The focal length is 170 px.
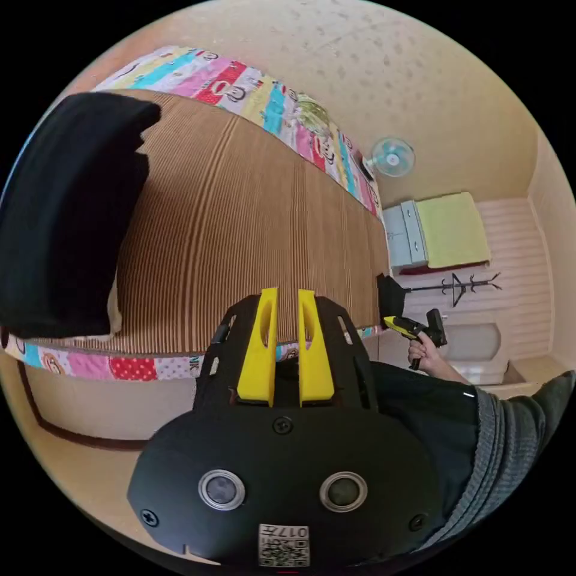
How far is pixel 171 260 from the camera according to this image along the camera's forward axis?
1.025ft

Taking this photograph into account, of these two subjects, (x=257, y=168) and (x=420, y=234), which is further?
(x=420, y=234)

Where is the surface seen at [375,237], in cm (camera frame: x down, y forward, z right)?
(-37.5, 105.8, 58.0)

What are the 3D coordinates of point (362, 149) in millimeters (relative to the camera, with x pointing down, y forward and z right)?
(-1317, 1146, 643)

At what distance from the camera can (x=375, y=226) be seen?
1088mm

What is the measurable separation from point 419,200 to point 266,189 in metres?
2.373

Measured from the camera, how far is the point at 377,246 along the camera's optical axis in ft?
3.456

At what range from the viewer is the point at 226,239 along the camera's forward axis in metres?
0.403

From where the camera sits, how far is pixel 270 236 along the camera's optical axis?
1.647ft

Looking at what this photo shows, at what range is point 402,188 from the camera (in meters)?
1.602

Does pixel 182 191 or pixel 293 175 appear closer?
pixel 182 191

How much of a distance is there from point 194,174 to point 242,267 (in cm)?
29.2

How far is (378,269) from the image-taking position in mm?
1025

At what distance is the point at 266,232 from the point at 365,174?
1.255 meters

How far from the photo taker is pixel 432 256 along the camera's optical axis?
1657 mm

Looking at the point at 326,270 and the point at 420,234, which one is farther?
the point at 420,234

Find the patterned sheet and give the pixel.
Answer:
(240,90)

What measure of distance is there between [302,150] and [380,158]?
2.778 feet
